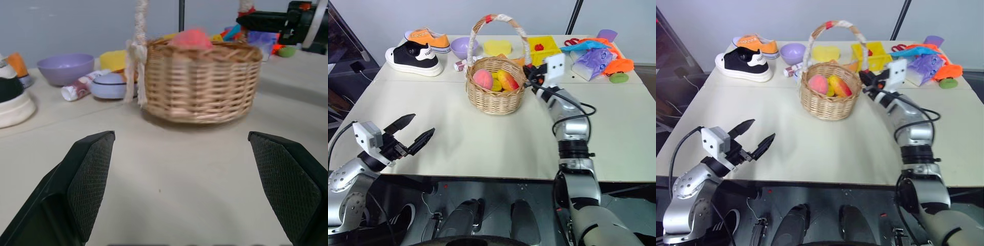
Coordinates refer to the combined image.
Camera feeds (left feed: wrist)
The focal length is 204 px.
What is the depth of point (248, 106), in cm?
28.8
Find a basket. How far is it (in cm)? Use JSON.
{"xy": [199, 77], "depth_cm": 23.4}
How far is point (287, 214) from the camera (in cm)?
7.2
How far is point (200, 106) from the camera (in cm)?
25.2
